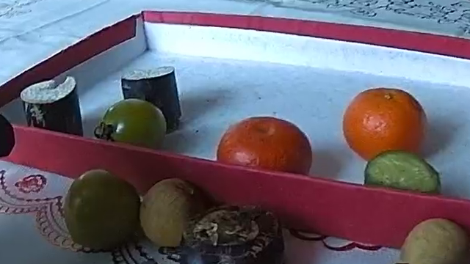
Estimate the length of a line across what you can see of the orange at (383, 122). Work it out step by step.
True size ≈ 4.2 cm
Edges: (343, 128), (425, 117)
Size in pixels = sqrt((425 - 343)^2 + (128 - 117)^2) = 83 px
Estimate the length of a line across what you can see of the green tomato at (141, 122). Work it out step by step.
True size ≈ 3.4 cm
Edges: (103, 115), (165, 127)
Size in pixels = sqrt((165 - 103)^2 + (127 - 115)^2) = 63 px
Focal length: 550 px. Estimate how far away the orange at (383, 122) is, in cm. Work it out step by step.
Depth = focal length * true size / size in pixels = 550 * 4.2 / 83 = 27.8 cm
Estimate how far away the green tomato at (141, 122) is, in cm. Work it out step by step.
Depth = focal length * true size / size in pixels = 550 * 3.4 / 63 = 29.7 cm
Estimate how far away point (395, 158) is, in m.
0.230
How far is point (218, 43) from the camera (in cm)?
41.8
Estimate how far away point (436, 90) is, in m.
0.355
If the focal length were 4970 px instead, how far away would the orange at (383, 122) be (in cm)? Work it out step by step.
Depth = focal length * true size / size in pixels = 4970 * 4.2 / 83 = 251.5 cm
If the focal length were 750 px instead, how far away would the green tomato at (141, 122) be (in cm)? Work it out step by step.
Depth = focal length * true size / size in pixels = 750 * 3.4 / 63 = 40.5 cm
